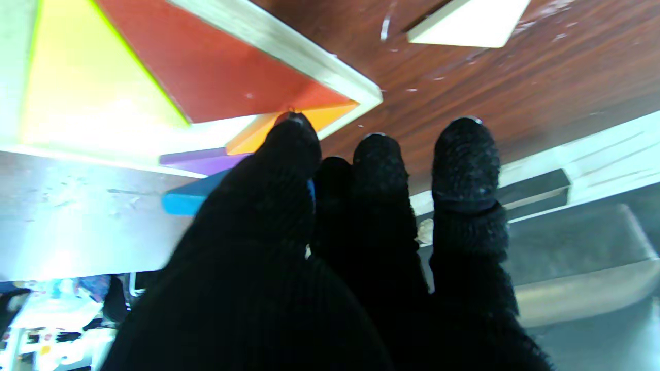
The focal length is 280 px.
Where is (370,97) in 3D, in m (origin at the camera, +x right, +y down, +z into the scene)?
(0.023, -0.051, 0.171)

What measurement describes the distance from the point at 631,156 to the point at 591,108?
173mm

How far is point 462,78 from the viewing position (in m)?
0.175

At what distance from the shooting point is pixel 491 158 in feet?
0.305

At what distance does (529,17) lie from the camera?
141 mm

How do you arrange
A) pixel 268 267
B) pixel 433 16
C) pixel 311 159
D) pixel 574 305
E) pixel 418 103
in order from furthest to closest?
1. pixel 574 305
2. pixel 418 103
3. pixel 433 16
4. pixel 311 159
5. pixel 268 267

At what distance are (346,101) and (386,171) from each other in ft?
0.231

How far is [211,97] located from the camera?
0.462 ft

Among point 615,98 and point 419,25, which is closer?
point 419,25

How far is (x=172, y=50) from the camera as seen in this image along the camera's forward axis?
0.112 meters

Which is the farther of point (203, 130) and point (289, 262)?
point (203, 130)

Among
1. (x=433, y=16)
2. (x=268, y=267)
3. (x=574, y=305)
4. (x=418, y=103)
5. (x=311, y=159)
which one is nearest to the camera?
(x=268, y=267)

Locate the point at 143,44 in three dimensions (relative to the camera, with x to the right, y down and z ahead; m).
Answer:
(-0.073, -0.053, 0.107)

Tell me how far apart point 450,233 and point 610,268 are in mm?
377

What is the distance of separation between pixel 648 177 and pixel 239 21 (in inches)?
18.37

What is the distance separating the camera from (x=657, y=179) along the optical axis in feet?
1.051

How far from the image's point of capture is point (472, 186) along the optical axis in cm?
9.5

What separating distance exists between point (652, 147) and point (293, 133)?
451 mm

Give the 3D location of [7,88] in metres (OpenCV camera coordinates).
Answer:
(-0.137, -0.039, 0.116)

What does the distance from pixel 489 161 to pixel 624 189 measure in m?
0.390

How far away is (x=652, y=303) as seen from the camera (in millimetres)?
311

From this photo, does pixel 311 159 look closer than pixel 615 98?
Yes

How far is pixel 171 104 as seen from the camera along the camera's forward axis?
14.0 centimetres
